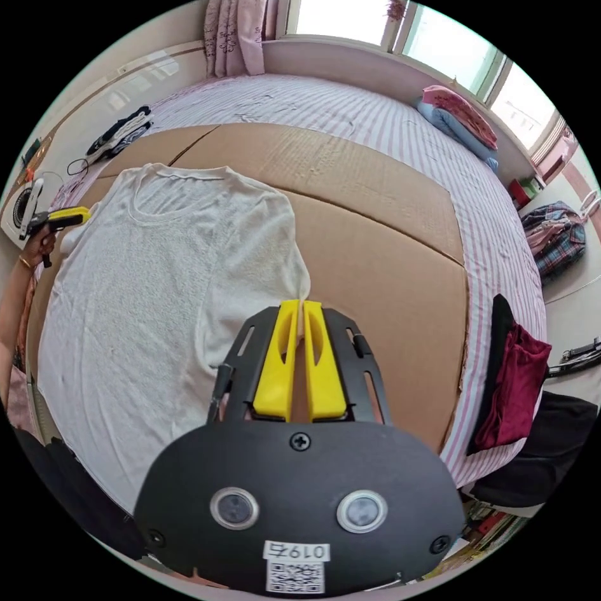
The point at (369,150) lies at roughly 33 centimeters from the camera.
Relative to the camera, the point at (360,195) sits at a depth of 27 centimeters.
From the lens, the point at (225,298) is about 20 centimeters away.
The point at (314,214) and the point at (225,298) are 18 centimeters apart.
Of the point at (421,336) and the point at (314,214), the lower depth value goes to the point at (421,336).
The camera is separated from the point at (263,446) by 4 centimeters.
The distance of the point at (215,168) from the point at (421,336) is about 46 centimeters.
